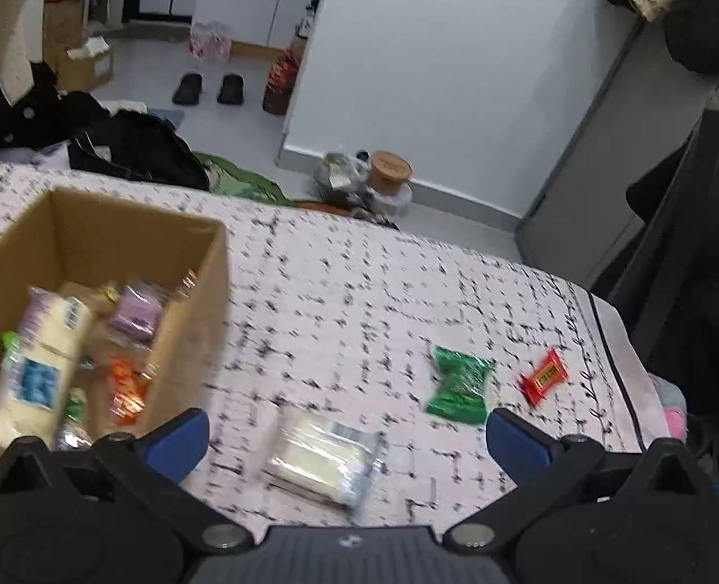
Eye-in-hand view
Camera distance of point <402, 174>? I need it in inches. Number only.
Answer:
49.7
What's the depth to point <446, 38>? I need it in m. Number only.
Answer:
1.080
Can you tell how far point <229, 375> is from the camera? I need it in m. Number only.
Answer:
0.303
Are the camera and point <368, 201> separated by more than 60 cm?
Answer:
yes
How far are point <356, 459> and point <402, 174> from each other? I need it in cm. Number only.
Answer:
111.4
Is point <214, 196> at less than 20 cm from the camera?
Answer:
no
